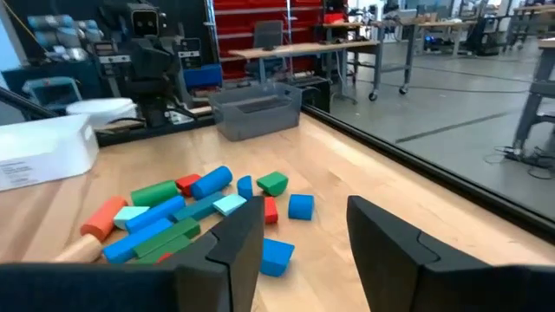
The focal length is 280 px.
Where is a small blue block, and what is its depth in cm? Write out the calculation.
Position in the image: (301, 202)
Edges: (289, 206), (313, 207)
Size in pixels = √((313 − 289)² + (207 − 206)²) = 24 px
Actual size ≈ 3.1 cm
Distance = focal length × actual size ÷ size in pixels = 280 × 3.1 ÷ 24 = 36.2 cm
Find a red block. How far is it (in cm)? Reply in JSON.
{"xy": [270, 211], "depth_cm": 34.4}
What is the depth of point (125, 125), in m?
0.701
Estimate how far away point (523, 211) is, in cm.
31.9
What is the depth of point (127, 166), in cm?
52.8
